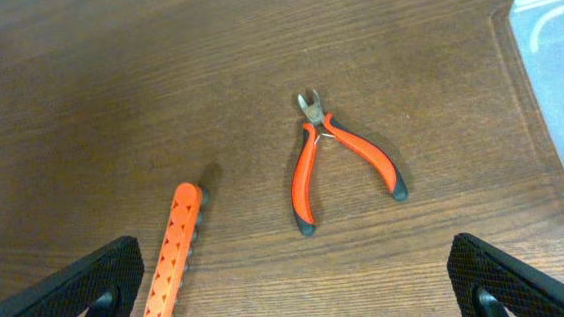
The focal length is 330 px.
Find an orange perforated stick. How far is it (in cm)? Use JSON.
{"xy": [189, 197], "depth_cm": 25.2}
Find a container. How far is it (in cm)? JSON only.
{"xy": [562, 11], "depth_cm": 15.9}
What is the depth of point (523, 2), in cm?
20.3
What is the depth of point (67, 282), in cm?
6.6
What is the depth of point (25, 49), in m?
0.411
